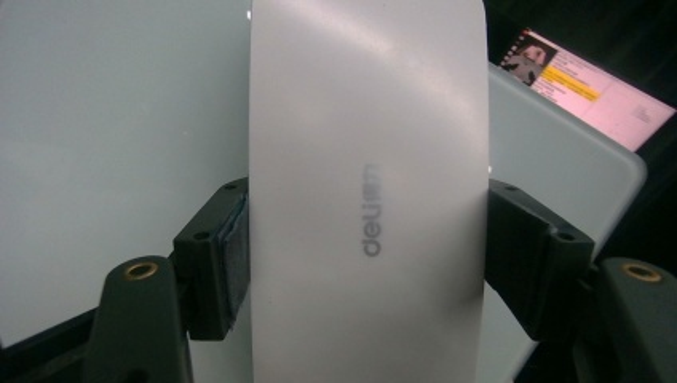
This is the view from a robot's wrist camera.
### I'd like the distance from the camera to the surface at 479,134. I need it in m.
0.089 metres

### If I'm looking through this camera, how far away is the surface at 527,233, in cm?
7.7 centimetres

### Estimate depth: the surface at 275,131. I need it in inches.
3.4 inches

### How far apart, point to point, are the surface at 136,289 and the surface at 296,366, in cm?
4.8 centimetres

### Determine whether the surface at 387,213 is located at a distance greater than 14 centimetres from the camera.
No

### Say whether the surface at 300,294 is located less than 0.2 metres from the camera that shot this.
Yes

